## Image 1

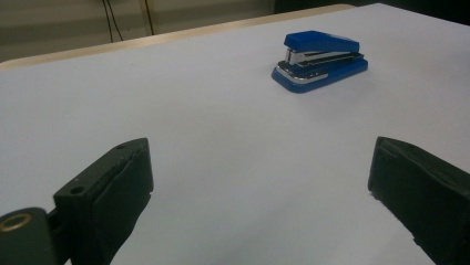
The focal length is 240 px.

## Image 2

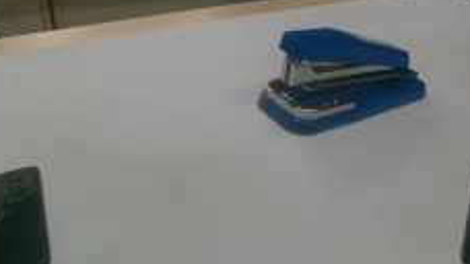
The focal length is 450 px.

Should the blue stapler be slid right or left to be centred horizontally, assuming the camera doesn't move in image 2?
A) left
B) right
A

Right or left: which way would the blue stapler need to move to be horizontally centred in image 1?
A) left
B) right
A

